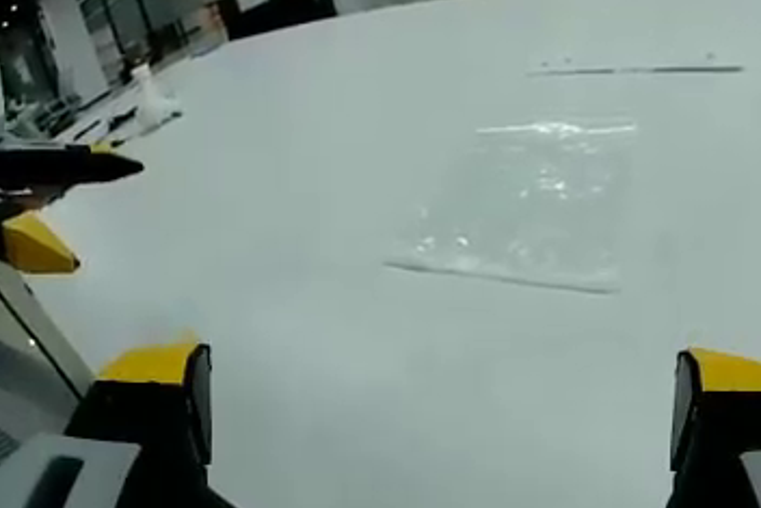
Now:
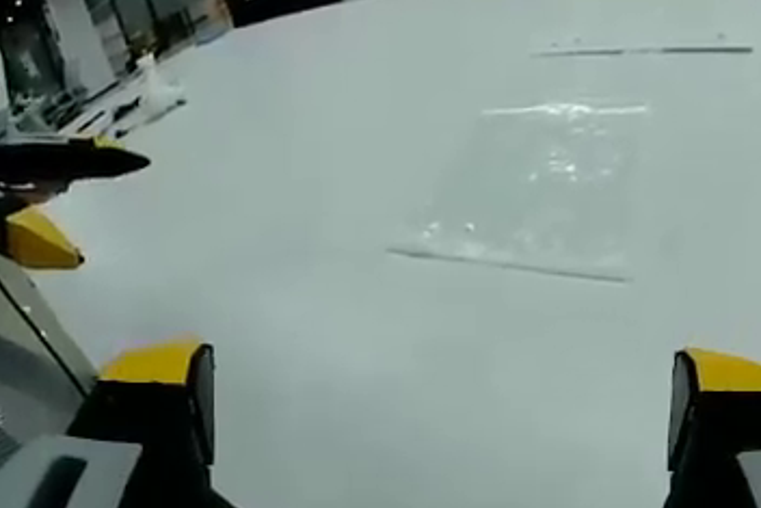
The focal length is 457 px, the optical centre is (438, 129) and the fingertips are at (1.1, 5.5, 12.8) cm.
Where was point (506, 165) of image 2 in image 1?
[499, 181]
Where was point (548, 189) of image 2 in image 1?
[539, 205]
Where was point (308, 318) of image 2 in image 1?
[303, 329]
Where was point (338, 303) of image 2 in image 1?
[333, 315]
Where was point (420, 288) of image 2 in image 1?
[414, 301]
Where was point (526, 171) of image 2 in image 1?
[517, 188]
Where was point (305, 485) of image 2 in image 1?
[302, 490]
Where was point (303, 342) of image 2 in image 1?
[299, 352]
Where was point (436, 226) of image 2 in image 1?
[430, 241]
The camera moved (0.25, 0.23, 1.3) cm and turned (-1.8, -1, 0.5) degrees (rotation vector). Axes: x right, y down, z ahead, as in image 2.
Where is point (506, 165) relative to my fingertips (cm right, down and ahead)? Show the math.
Match in image 1: (499, 181)
Lens distortion: small
Without the rotation = (499, 181) rotated by (1.8, 1, -0.5) degrees = (507, 166)
Parallax in x = 507 - 506 = 1 px, too small to triangulate
Depth by eye ≈ 39.2 cm
Right of the camera ≈ 6.0 cm
Down from the camera ≈ 3.1 cm
From the fingertips = (right, down, depth) - fingertips = (6.0, 3.1, 39.2) - (1.1, 5.5, 12.8) = (4.9, -2.4, 26.4) cm
If I closed now, would that point be between the fingertips? no
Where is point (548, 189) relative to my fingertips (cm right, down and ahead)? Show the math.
Match in image 1: (539, 205)
Lens distortion: small
Without the rotation = (539, 205) rotated by (1.8, 1, -0.5) degrees = (548, 190)
Parallax in y = 190 - 189 = 1 px, too small to triangulate
Depth by eye ≈ 34.7 cm
Right of the camera ≈ 8.6 cm
Down from the camera ≈ 4.7 cm
From the fingertips = (right, down, depth) - fingertips = (8.6, 4.7, 34.7) - (1.1, 5.5, 12.8) = (7.5, -0.8, 21.9) cm
If I closed now, would that point be between the fingertips? no
